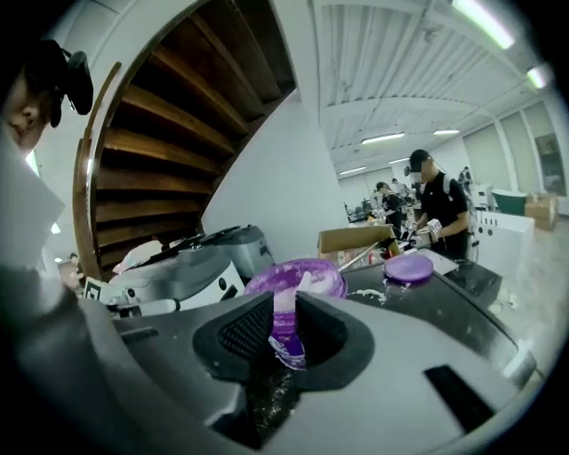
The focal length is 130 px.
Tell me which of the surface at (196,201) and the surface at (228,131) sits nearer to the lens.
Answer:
the surface at (228,131)
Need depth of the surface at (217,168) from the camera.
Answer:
1.338 m
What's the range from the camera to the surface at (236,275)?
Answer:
0.646 m
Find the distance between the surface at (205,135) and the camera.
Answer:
0.903 m
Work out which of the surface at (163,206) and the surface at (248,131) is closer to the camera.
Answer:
the surface at (163,206)
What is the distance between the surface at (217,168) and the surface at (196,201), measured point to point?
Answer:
0.516 m
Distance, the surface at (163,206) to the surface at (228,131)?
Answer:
1.000 m
